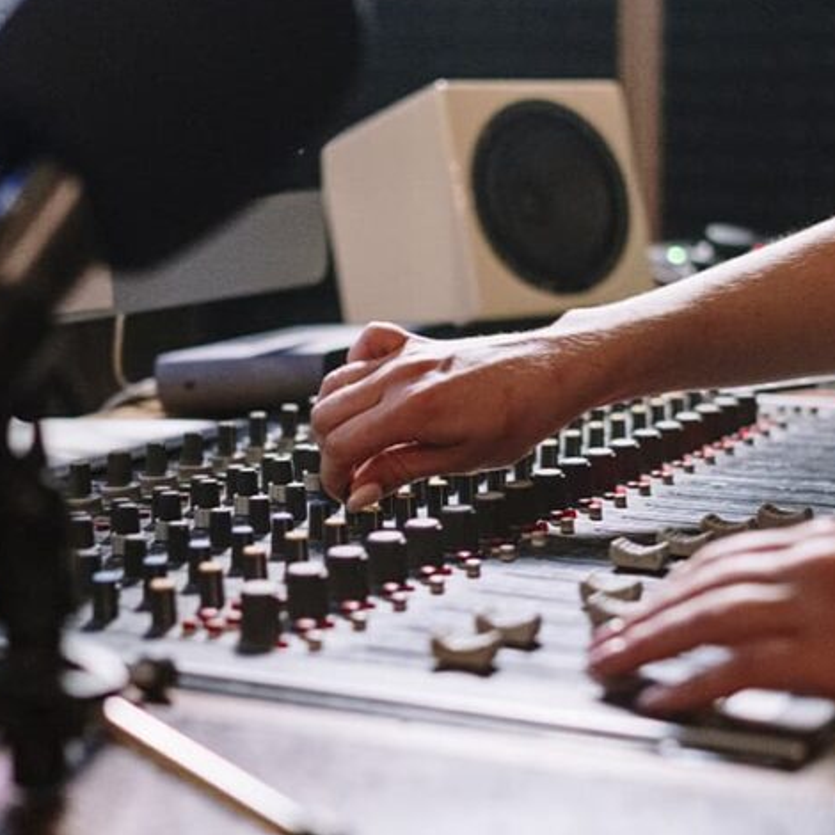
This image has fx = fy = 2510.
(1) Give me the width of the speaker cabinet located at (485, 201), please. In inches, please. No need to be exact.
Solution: 7 in
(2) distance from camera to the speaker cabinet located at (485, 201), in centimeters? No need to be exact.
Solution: 137 cm
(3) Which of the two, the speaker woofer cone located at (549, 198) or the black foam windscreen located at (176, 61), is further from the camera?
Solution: the speaker woofer cone
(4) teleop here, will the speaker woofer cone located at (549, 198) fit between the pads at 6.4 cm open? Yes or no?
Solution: no
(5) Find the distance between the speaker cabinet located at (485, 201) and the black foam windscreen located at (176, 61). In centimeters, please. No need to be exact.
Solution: 75 cm
